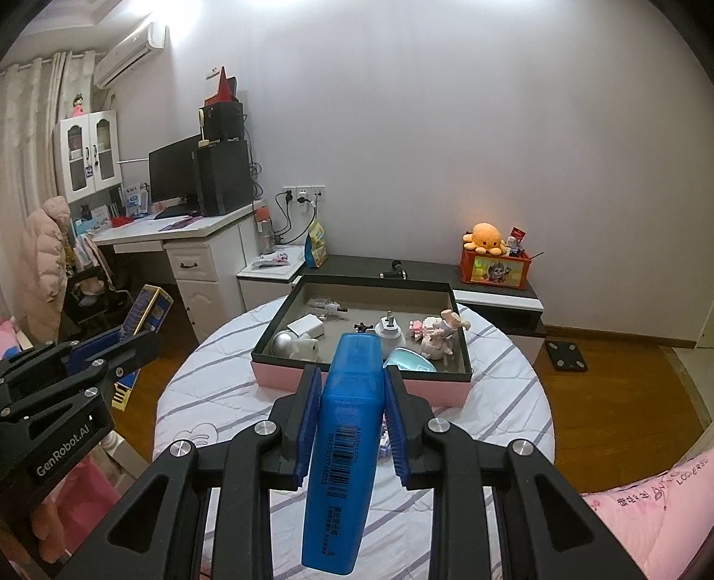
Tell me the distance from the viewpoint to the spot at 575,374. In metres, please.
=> 1.185 m
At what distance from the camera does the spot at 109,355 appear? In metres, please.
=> 0.096 m
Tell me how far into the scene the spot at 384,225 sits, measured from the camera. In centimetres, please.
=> 145.4 cm
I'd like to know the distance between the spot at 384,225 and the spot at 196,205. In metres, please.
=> 1.087 m
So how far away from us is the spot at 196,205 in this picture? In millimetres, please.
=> 1420 mm
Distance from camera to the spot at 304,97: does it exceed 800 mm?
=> yes
